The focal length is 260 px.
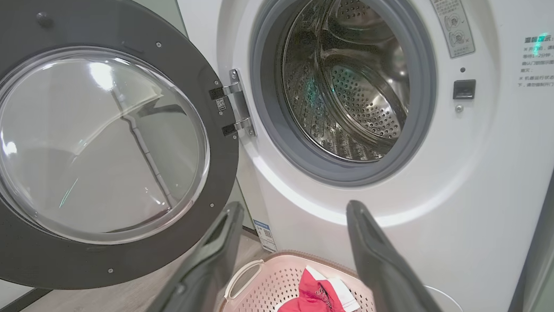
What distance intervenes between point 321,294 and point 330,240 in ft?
0.381

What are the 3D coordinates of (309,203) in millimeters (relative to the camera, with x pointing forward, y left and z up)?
(579, -75, -108)

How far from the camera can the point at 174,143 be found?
1.601 ft

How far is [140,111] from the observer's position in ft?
1.451

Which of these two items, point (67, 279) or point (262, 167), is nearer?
point (67, 279)

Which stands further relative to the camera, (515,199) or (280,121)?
(280,121)

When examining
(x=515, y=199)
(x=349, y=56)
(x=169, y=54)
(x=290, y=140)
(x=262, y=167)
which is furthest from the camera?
(x=349, y=56)

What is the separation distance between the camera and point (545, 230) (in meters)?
0.293

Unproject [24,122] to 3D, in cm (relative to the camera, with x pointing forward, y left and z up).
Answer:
(35.6, 33.1, 4.3)

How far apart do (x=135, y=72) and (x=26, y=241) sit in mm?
289

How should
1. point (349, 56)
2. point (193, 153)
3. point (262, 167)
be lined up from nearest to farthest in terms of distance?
point (193, 153) → point (262, 167) → point (349, 56)

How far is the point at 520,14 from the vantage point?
0.238 meters

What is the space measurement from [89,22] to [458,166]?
1.774 ft

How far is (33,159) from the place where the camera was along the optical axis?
0.364 metres

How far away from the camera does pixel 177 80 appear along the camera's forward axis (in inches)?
18.93

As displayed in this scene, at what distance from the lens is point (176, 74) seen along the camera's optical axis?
1.564 ft

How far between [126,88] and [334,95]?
475mm

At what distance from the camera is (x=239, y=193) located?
2.537 feet

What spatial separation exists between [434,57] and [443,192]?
183 mm

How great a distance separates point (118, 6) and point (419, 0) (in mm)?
402

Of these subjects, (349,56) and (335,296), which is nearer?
(335,296)

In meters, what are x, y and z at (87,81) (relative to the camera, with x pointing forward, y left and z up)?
(0.393, 0.266, 0.103)

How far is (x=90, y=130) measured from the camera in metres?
0.402
